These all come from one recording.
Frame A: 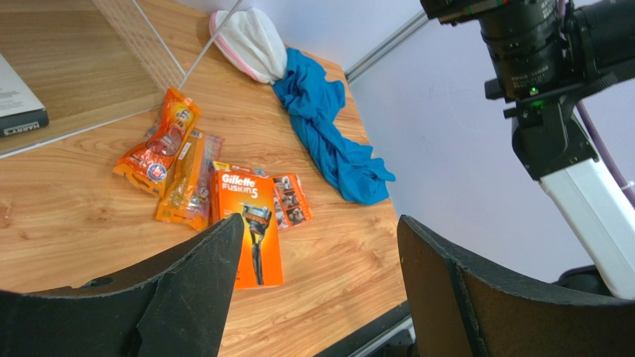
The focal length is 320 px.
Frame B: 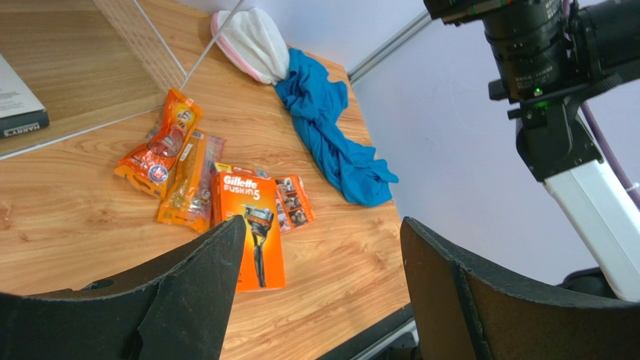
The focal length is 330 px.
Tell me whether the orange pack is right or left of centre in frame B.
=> Left
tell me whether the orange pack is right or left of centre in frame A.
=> Left
